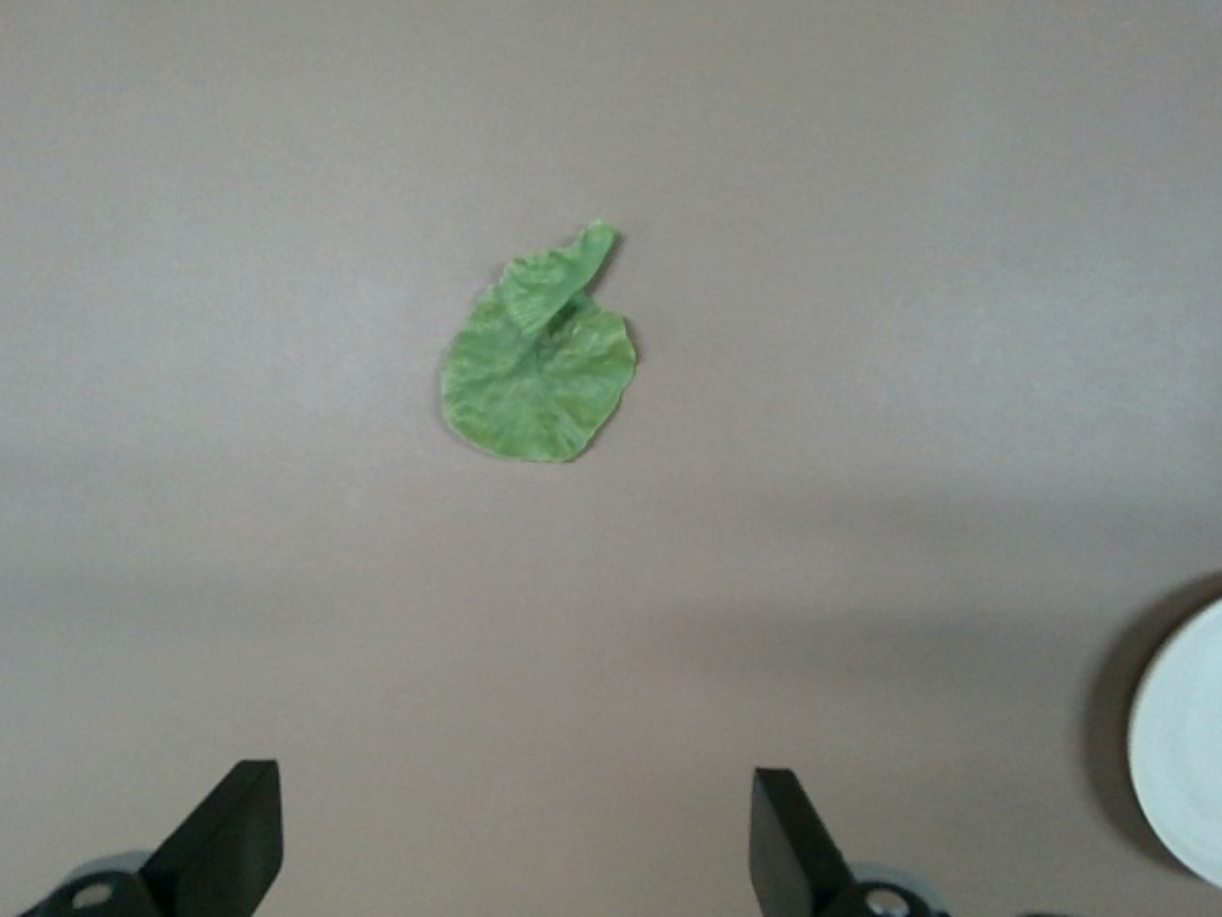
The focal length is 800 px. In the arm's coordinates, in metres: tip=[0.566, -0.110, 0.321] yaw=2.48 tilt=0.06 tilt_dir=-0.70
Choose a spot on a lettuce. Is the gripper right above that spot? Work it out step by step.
Lettuce: pixel (543, 364)
Going straight down, the gripper lands at: (583, 560)
Gap right in the picture ~ -0.022 m
Gap up in the picture ~ 0.117 m
Picture right, in the arm's axes = (cos(yaw), sin(yaw)) = (cos(2.48), sin(2.48)) = (-0.789, 0.614)
Picture up, in the arm's axes = (-sin(yaw), cos(yaw)) = (-0.614, -0.789)
Move = gap right * picture right + gap up * picture up = -0.022 * (-0.789, 0.614) + 0.117 * (-0.614, -0.789) = (-0.054, -0.106) m
Target = tip + move = (0.566, -0.110) + (-0.054, -0.106) = (0.512, -0.216) m
Length of the move = sqrt((-0.054)**2 + (-0.106)**2) = 0.119 m
Lined up (within 0.02 m)? 0.119 >= 0.02, so no
